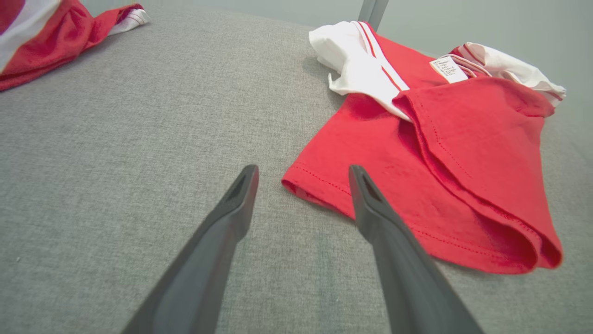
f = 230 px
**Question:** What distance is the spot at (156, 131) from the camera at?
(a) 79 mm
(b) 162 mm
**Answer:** b

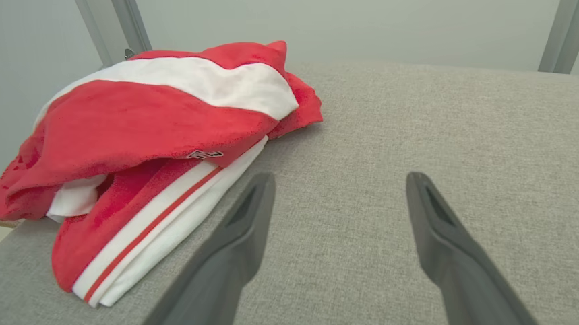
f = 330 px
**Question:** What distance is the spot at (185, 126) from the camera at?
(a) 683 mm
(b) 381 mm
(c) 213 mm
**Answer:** c

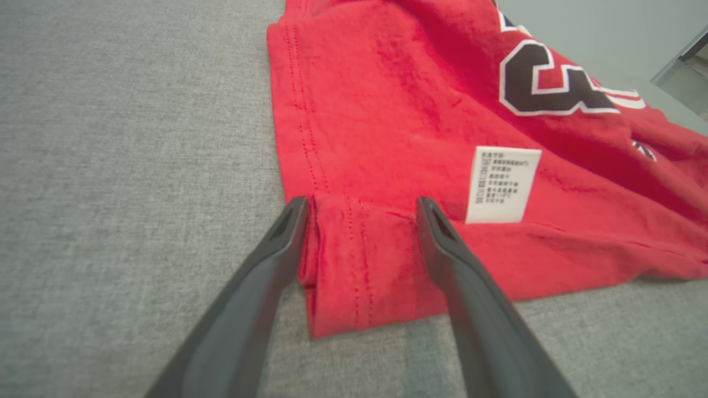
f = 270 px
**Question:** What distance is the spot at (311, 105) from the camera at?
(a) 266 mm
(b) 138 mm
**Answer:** b

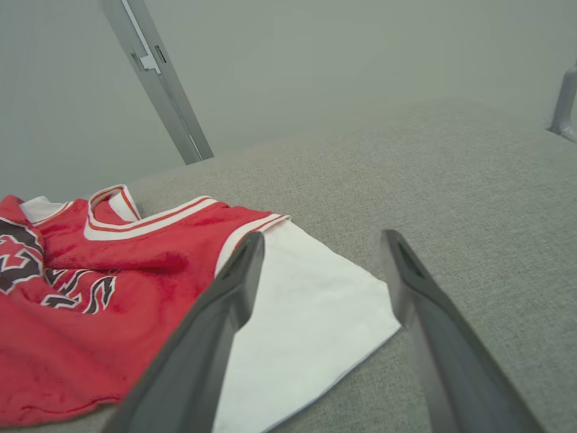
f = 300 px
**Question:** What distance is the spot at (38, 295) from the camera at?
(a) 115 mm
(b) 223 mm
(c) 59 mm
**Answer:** b

